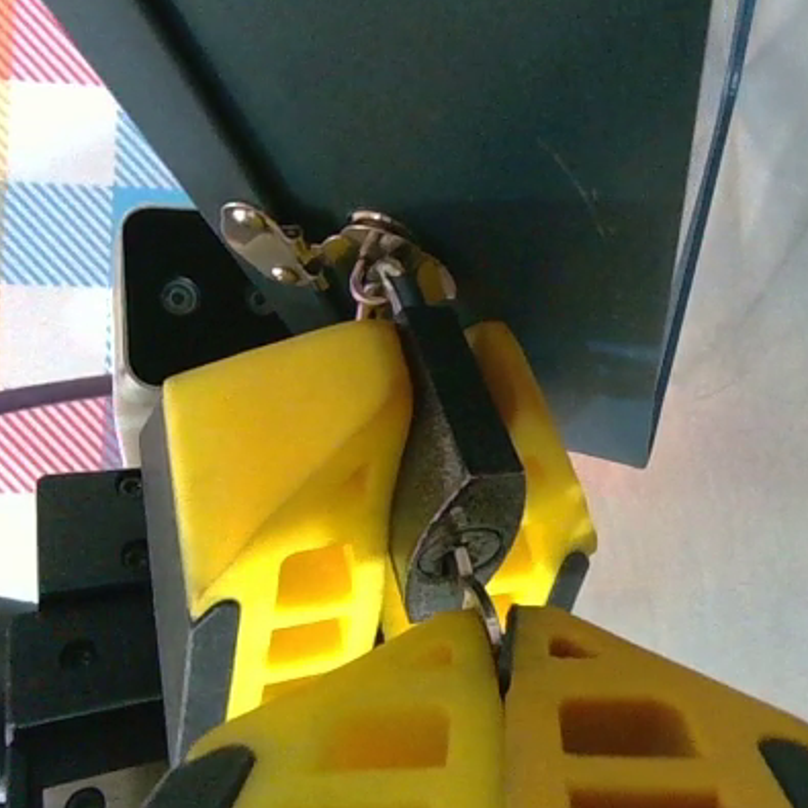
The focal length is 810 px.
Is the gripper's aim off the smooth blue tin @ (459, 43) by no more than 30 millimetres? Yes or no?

no

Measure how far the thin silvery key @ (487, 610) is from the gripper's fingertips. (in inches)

0.3

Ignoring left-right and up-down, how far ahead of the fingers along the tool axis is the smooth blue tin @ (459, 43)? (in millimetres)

17

